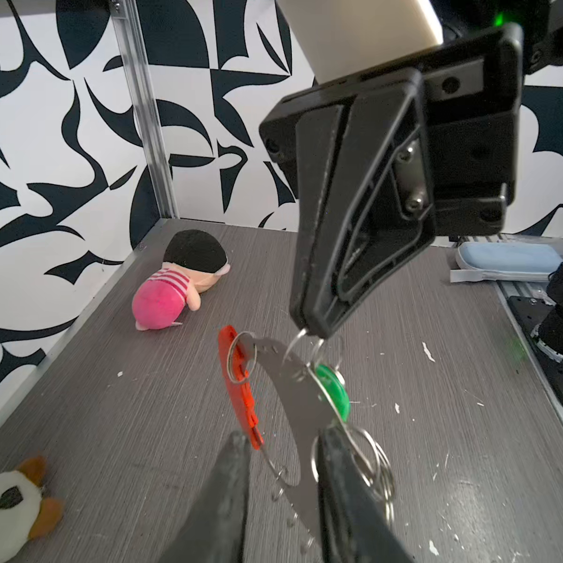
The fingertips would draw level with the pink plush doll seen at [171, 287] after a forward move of 14.5 inches.
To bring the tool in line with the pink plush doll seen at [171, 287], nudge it left.
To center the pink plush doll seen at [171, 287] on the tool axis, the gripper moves 6.6 inches left and 6.2 inches down.
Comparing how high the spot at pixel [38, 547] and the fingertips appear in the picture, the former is lower.
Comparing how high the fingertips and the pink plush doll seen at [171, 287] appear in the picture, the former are lower.
